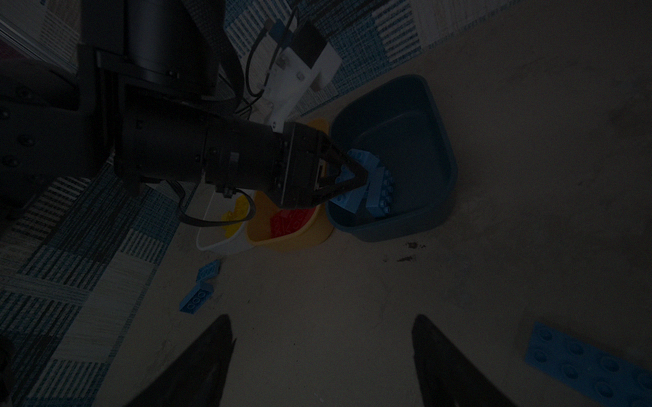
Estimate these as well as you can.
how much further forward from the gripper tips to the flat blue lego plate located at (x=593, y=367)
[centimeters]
3.6
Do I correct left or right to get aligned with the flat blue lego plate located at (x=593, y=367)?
right
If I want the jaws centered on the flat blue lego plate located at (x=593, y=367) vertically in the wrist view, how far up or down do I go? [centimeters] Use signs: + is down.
8.4
